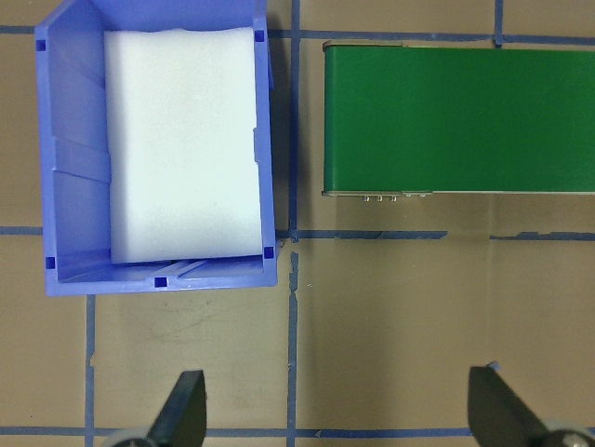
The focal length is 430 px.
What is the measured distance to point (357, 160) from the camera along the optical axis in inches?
17.04

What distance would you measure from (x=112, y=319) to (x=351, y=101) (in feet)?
1.214

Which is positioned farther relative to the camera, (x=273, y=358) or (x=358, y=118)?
(x=273, y=358)

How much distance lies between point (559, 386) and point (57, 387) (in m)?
0.597

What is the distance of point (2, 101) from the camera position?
0.504m

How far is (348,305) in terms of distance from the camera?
509 millimetres

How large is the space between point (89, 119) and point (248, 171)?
0.549 ft

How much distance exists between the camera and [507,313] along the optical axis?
0.510 metres

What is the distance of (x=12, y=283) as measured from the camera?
50.7 cm

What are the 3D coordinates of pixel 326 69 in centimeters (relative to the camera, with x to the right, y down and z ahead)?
(2.6, -15.8, 43.9)

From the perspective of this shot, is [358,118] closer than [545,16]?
Yes

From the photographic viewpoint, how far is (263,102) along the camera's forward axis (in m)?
0.381

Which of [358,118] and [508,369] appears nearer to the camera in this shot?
[358,118]

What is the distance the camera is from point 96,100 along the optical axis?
448 millimetres

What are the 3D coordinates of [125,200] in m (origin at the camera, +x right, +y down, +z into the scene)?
(-0.190, -0.025, 0.467)

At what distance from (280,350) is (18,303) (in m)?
0.315

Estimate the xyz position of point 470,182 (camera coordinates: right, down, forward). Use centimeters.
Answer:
(17.1, -4.2, 43.3)

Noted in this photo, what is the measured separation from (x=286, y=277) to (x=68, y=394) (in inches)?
11.54

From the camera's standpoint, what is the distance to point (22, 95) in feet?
1.655

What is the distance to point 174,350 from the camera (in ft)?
1.668

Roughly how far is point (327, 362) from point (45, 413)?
0.341 m
